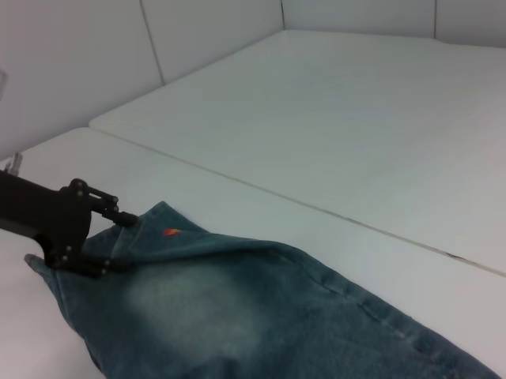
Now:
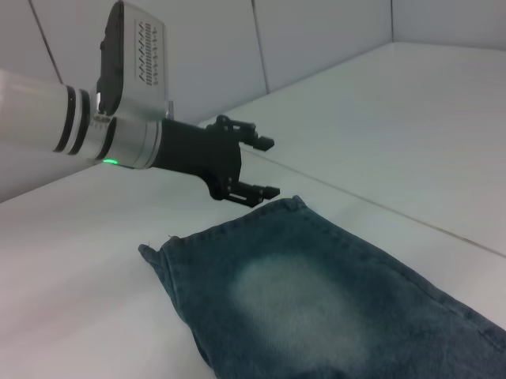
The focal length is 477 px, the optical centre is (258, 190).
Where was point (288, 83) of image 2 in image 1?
[184, 73]
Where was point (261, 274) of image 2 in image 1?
[156, 272]
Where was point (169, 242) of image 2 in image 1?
hidden
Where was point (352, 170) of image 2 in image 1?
[246, 159]
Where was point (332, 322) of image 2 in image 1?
[226, 312]
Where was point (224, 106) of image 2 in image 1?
[117, 100]
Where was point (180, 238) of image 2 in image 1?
hidden
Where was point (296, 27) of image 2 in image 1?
[187, 16]
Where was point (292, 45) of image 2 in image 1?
[185, 35]
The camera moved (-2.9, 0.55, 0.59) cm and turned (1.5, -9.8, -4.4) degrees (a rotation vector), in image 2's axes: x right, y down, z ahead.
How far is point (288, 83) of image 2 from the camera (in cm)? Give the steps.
Same point in image 1: (184, 73)
Lens distortion: small
With the camera's turn undone = (184, 73) rotated by (-1.5, 9.8, 4.4) degrees = (275, 85)
Parallax in x = 275 - 288 = -13 px
Pixels from centre = 275 - 258 = 17 px
Depth = (focal length * move right - pixels from centre * move ahead) / parallax = (477 * (-2.9) - 17 * 0.59) / (-13) = (-1383.3 - 10.03) / (-13) = -1393.33 / (-13) = 107.2 cm
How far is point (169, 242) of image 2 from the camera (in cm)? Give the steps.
Same point in image 1: hidden, so can't triangulate
Estimated depth ~ 57.0 cm
